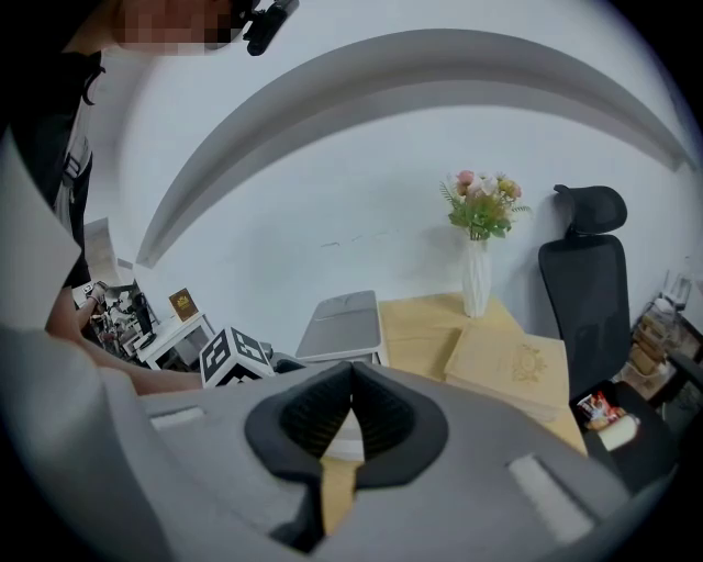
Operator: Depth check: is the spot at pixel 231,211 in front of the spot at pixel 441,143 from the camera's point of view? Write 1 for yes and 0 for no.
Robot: 0
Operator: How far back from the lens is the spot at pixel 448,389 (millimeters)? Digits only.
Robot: 67
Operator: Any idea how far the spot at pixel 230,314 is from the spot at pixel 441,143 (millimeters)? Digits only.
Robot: 1323
